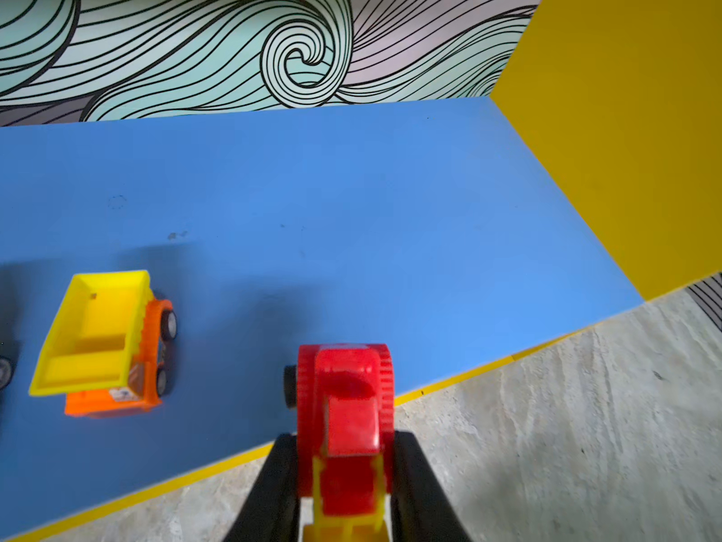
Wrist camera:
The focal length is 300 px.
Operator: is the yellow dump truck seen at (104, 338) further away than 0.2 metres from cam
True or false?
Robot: false
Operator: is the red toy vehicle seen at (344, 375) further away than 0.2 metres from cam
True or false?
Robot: false
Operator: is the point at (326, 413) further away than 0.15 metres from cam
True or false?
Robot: false
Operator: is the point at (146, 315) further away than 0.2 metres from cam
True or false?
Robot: false
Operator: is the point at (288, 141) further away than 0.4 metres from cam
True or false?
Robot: false
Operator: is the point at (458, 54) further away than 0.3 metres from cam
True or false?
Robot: true
